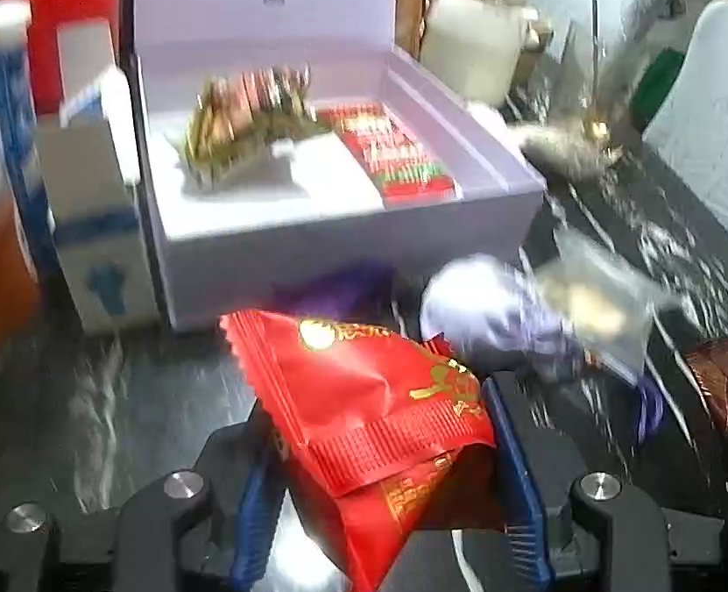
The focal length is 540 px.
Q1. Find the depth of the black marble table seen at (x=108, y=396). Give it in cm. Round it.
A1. The black marble table seen at (x=108, y=396) lies at roughly 23 centimeters from the camera.

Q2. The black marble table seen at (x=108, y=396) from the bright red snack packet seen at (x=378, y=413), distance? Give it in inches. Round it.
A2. Straight-line distance, the black marble table seen at (x=108, y=396) to the bright red snack packet seen at (x=378, y=413): 7 inches.

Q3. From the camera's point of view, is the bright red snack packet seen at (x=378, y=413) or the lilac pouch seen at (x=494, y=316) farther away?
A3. Of the two, the lilac pouch seen at (x=494, y=316) and the bright red snack packet seen at (x=378, y=413), the farther is the lilac pouch.

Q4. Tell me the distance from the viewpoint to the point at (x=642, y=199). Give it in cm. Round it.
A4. Looking through the camera, the point at (x=642, y=199) is about 44 centimeters away.

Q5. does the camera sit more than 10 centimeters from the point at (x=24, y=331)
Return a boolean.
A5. true

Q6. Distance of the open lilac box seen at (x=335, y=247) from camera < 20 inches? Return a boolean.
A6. true

